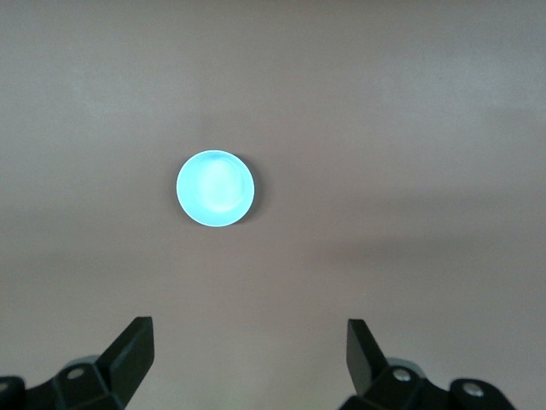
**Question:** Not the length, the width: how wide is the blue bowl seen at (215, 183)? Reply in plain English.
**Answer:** I'd say 12 cm.

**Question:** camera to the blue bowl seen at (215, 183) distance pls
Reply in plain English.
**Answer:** I'd estimate 55 cm.

